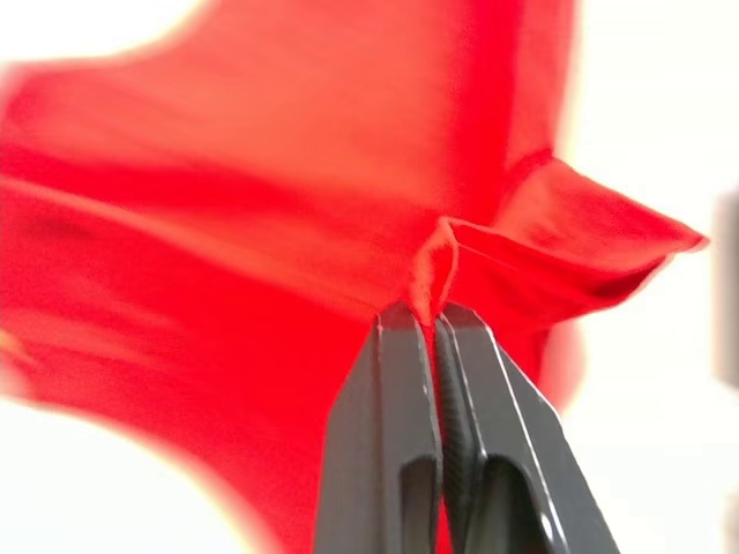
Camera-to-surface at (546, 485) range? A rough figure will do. 55 millimeters
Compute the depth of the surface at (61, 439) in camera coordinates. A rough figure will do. 144 millimeters
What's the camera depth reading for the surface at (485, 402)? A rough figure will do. 63 millimeters
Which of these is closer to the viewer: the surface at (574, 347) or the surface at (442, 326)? the surface at (442, 326)
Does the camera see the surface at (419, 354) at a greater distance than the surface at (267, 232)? no
